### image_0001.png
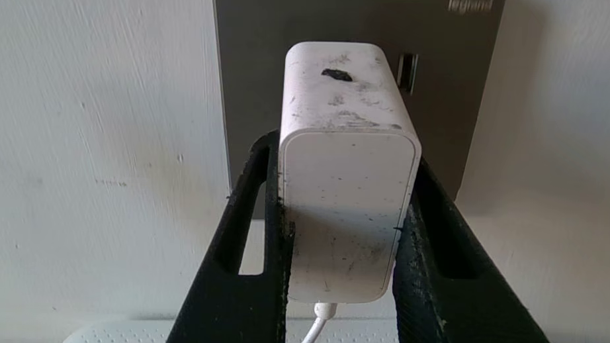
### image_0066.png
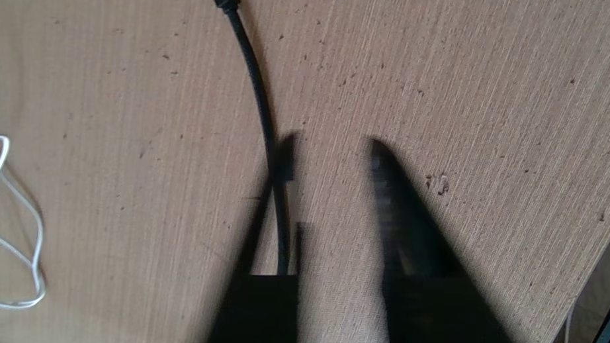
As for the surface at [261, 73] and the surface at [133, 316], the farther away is the surface at [133, 316].
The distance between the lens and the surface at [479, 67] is 0.186 m.
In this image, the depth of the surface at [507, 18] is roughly 0.177 m.
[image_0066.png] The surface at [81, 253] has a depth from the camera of 0.317 m.
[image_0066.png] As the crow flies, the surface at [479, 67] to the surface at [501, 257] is 0.088 m.
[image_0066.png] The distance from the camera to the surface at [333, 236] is 0.233 m.
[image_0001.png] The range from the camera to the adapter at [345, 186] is 0.099 m.
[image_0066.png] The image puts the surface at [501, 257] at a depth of 0.202 m.
